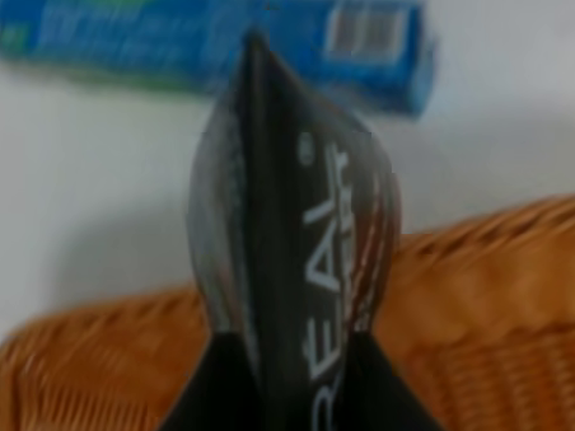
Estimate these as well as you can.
Input: How far is the spot at (428, 15) away from the spot at (445, 375)?
(a) 7.1 inches
(b) 3.5 inches
Output: a
Input: Give an estimate of the distance between the spot at (552, 342) and the spot at (171, 313).
(a) 6.6 inches
(b) 12.9 inches
(c) 3.4 inches
Output: a
Input: In three-dimensional space, how far apart are the spot at (545, 109) and the spot at (62, 324)?
(a) 17.6 inches
(b) 9.7 inches
Output: b
Input: Answer this for the image: the spot at (428, 15) closer to the camera than the spot at (171, 313)?
(a) Yes
(b) No
Output: b
Input: Can you tell if the spot at (62, 324) is closer to the camera than the spot at (545, 109)?
(a) Yes
(b) No
Output: a
Input: i need the depth for the spot at (445, 375)
(a) 7.3 inches
(b) 13.9 inches
(c) 3.8 inches
Output: b
Input: Please tell me the depth of the spot at (447, 275) as seen from the camera.
(a) 7.5 inches
(b) 12.3 inches
Output: b
